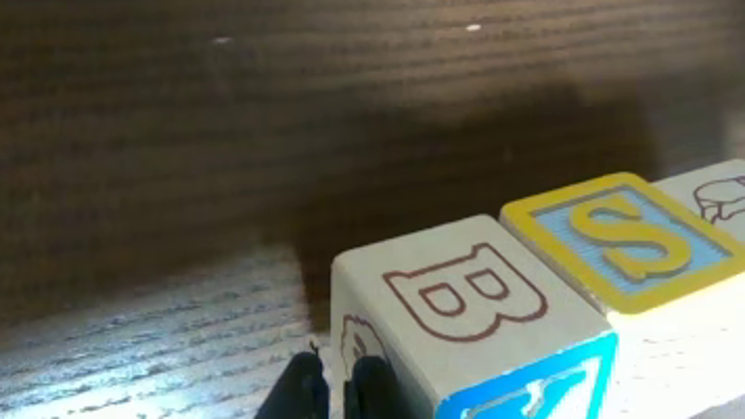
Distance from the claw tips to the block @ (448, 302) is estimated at 2 centimetres.
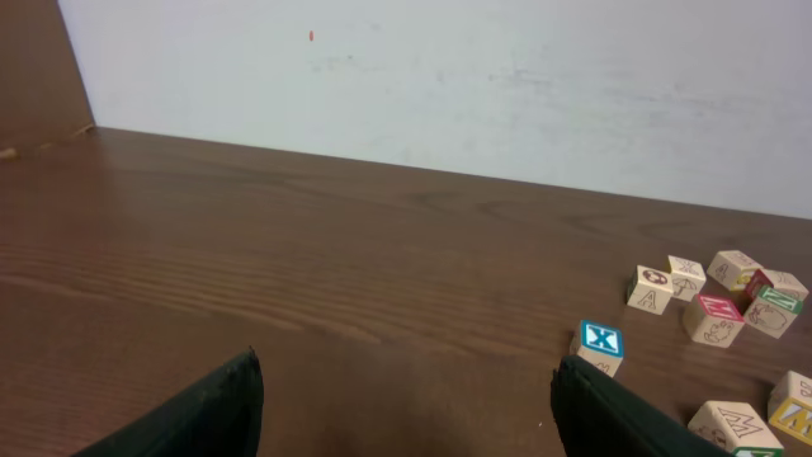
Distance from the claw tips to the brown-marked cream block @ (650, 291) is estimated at 35 centimetres.
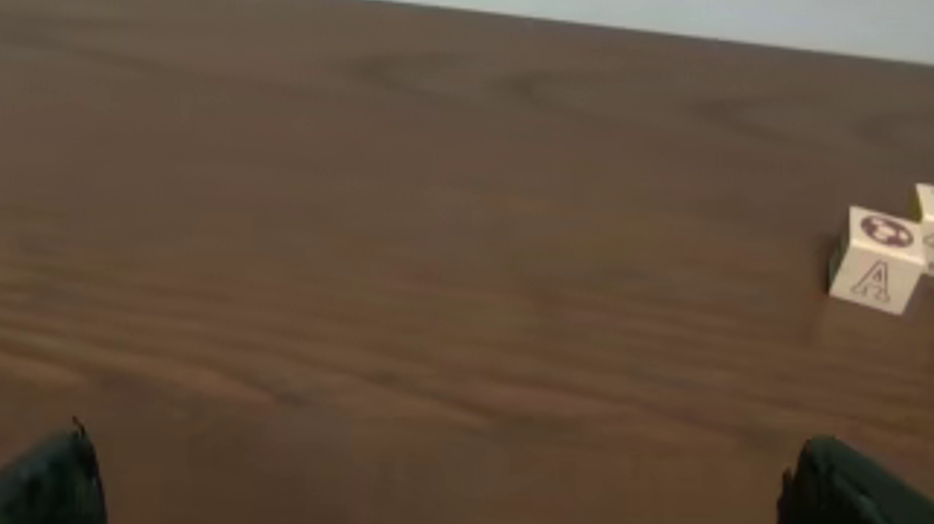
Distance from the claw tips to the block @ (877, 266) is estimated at 34 centimetres.
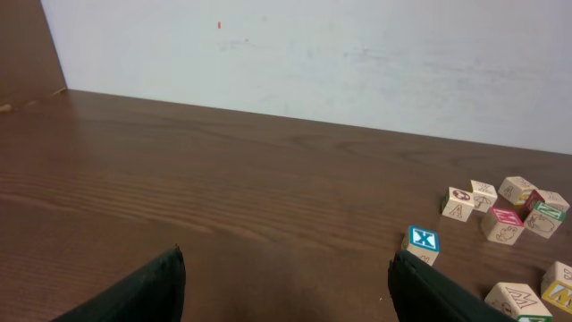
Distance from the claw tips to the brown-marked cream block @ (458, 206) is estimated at 35 centimetres.
